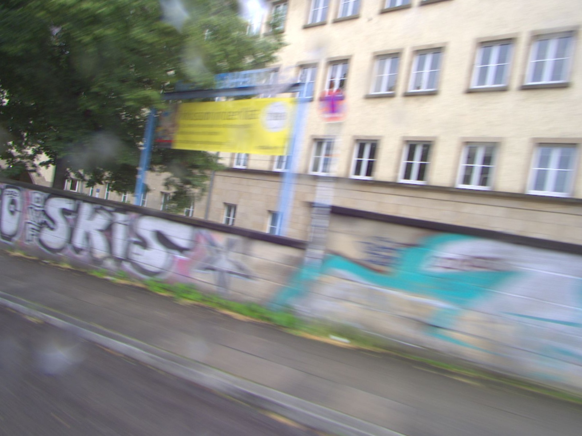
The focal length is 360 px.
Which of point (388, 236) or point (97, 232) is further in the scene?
point (97, 232)

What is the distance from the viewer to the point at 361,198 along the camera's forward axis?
16.7 metres

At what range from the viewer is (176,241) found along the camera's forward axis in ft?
19.7

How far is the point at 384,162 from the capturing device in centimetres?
1634

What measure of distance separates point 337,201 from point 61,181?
11519mm

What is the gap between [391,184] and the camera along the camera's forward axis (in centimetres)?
1580

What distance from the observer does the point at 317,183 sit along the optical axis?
1805 centimetres

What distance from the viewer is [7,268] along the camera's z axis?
6610 millimetres

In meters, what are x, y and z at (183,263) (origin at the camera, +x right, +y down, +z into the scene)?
(-1.81, 0.73, 5.93)

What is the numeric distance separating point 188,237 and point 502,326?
4.56 meters

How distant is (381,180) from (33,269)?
44.0 feet

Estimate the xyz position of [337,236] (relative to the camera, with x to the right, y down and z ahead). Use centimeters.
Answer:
(62, 25, 494)

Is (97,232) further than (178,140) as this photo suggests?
No

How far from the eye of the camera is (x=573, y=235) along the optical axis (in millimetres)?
12414

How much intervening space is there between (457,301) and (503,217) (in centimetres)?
1095

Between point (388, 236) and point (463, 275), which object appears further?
point (388, 236)

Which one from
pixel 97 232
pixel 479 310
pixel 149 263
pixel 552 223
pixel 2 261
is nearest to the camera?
pixel 479 310

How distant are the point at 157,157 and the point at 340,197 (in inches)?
396

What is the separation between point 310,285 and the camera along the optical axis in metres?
4.91

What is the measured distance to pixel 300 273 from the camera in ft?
16.8

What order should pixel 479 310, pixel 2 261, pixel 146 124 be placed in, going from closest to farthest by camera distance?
pixel 479 310, pixel 2 261, pixel 146 124

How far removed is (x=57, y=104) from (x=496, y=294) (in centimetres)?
860

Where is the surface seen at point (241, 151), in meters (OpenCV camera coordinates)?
(-0.97, -1.24, 6.93)
